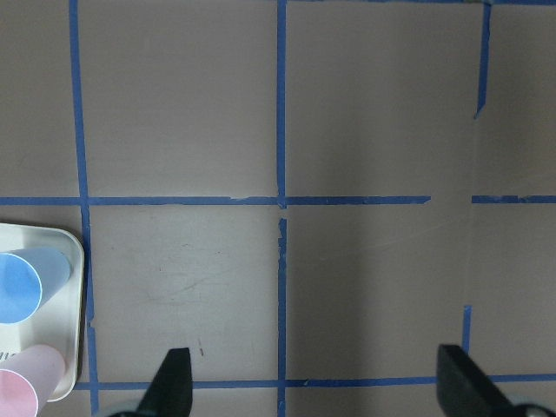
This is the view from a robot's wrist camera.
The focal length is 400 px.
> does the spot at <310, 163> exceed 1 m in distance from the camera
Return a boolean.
false
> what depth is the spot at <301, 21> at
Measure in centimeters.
47.1 cm
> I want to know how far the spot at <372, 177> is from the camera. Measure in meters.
0.497 m
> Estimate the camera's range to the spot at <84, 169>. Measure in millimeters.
483 mm
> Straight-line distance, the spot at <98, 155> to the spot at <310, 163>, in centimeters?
25.5 cm
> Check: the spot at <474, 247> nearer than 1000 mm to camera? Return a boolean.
true
